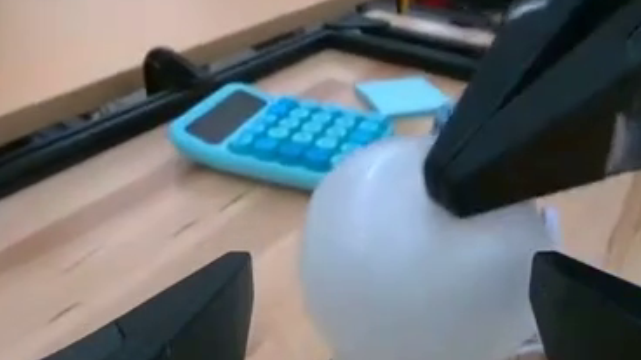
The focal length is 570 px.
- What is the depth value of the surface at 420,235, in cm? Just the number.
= 11.2
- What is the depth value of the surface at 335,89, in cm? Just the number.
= 57.2
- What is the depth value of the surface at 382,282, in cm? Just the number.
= 11.3
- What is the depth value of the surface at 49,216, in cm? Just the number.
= 37.8
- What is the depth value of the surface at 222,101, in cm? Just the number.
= 46.9
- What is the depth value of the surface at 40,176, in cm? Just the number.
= 41.4
